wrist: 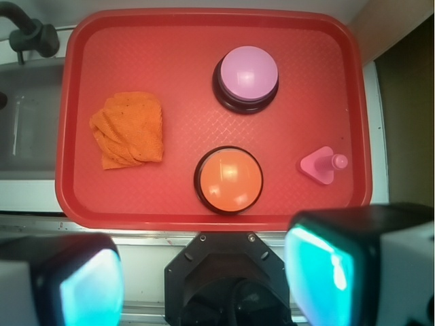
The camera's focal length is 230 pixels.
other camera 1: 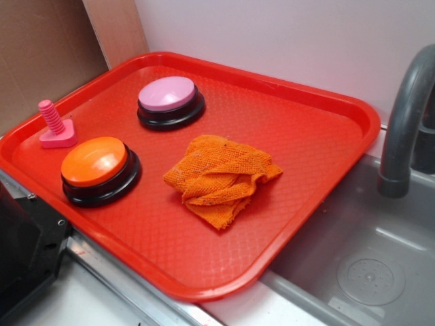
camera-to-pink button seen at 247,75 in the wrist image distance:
10.5 in
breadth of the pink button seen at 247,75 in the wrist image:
2.7 in
